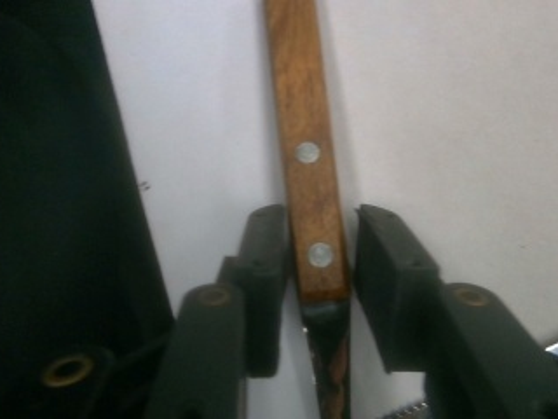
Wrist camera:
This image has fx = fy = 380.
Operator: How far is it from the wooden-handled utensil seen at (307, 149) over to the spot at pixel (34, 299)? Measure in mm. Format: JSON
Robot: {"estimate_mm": 91}
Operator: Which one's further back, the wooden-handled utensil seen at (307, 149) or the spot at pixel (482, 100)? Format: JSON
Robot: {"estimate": "spot at pixel (482, 100)"}
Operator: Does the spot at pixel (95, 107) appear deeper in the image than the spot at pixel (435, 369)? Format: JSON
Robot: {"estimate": true}
